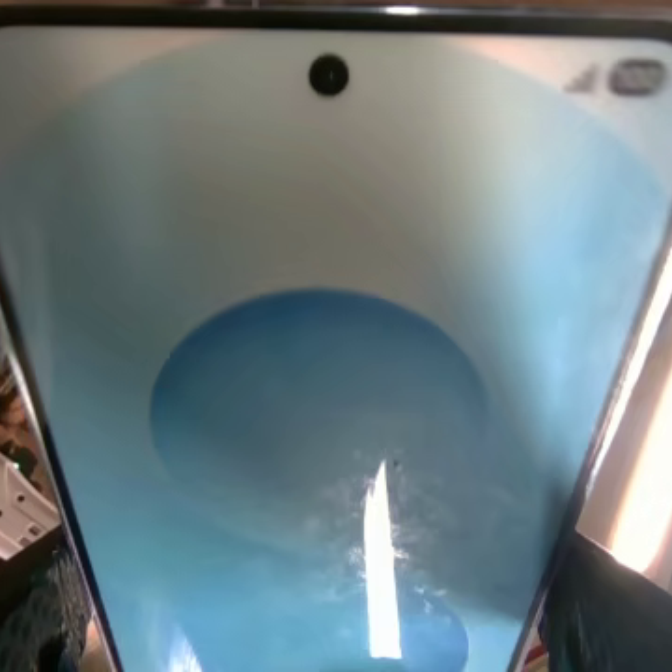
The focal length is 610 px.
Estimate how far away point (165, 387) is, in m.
0.073
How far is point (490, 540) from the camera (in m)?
0.082
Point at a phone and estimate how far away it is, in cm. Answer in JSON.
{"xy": [333, 215], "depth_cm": 6.3}
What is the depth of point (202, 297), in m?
0.068
